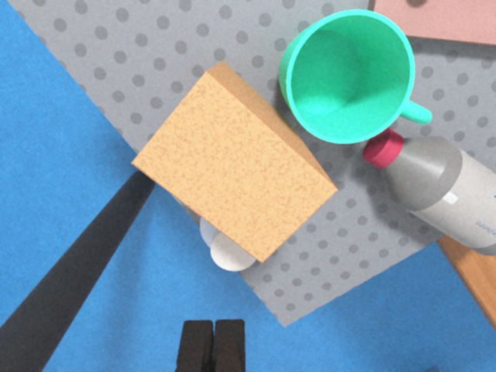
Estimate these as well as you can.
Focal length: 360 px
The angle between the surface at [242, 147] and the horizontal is 0 deg.
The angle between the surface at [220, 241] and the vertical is 90 deg.
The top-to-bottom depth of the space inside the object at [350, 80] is 7.7 cm.
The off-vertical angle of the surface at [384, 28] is 1 deg.
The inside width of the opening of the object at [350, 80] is 7.0 cm.
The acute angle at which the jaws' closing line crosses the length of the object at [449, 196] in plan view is 32 deg.
